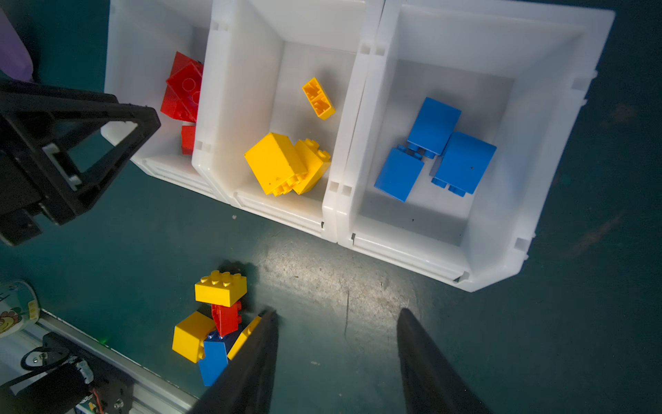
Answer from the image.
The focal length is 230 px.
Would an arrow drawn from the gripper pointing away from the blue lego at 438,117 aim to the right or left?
left
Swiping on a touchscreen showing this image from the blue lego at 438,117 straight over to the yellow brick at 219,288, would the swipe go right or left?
left
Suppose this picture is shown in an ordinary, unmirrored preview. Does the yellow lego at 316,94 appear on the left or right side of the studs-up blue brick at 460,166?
left
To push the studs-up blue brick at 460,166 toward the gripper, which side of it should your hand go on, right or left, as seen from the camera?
right
